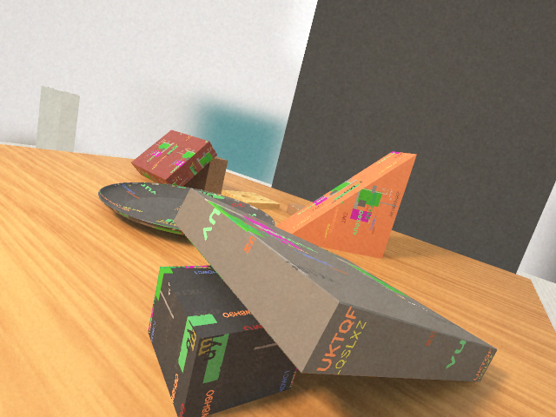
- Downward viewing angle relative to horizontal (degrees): 11 degrees
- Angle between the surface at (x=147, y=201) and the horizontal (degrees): 1 degree
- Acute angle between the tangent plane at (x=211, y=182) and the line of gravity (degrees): 0 degrees
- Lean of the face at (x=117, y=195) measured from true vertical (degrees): 68 degrees
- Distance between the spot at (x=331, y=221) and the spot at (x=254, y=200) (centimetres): 16.5 cm
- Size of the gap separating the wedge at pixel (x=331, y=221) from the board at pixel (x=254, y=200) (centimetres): 7.2 cm
